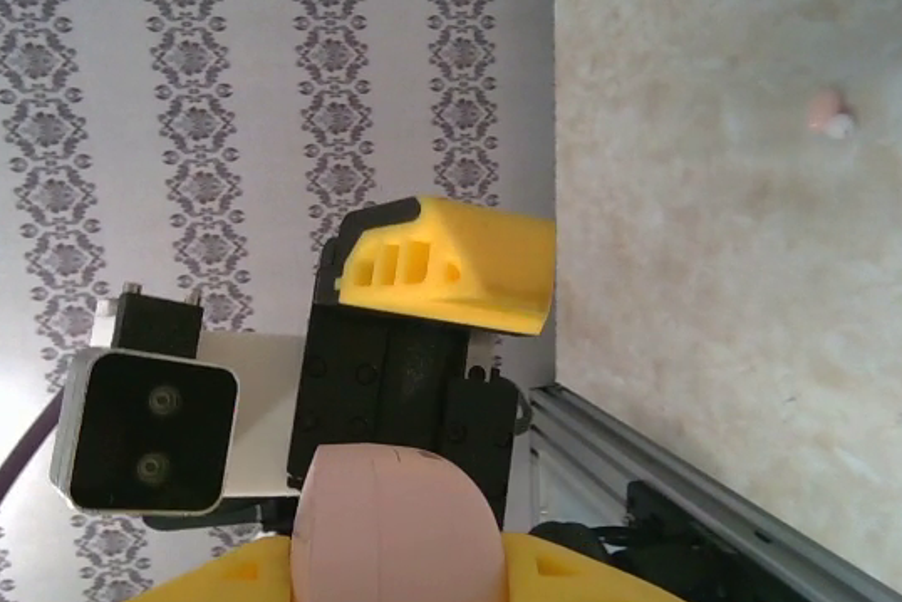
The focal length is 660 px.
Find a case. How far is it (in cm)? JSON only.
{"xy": [394, 572], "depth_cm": 7.7}
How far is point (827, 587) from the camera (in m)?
0.37
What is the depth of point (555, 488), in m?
0.72
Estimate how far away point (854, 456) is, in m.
0.34
